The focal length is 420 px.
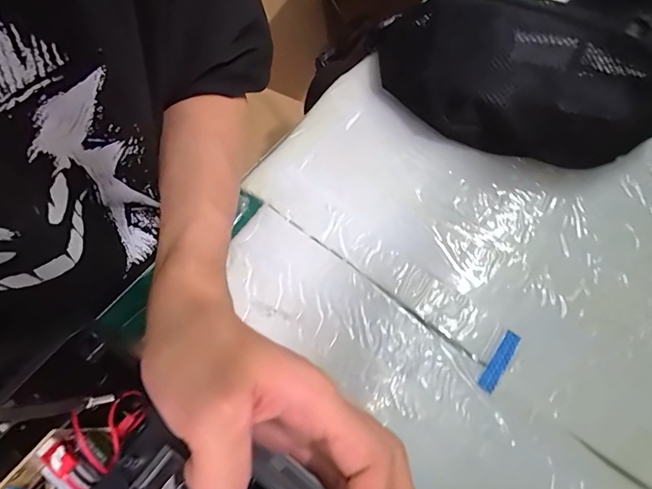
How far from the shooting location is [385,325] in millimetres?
324

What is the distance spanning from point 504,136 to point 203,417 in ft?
1.062

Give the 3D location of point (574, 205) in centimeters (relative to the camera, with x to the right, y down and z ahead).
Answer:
(22.5, -3.5, 36.3)

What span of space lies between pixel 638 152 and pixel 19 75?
0.454 m

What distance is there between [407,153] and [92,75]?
253mm

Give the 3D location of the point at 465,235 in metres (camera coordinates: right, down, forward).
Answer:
(0.120, -0.008, 0.353)

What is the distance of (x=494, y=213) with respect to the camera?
0.361 metres

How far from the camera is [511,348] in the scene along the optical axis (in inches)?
12.47

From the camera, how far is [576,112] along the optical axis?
34.6 centimetres

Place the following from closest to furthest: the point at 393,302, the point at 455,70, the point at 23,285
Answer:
the point at 23,285, the point at 393,302, the point at 455,70

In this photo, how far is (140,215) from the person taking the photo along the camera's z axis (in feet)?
1.125

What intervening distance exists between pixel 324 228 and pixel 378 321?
90mm

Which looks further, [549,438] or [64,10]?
[549,438]

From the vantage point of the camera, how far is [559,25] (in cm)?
32.7

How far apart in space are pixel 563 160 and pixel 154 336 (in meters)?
0.340

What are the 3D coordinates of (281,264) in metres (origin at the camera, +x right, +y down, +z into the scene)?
(-0.035, 0.015, 0.346)

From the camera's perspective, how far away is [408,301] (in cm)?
33.3

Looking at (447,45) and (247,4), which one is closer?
(247,4)

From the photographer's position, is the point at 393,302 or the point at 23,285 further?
the point at 393,302

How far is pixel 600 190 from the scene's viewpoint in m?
0.365

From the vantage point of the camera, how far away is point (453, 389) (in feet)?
1.010

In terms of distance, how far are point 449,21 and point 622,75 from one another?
180 millimetres

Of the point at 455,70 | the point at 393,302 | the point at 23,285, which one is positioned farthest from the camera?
the point at 455,70
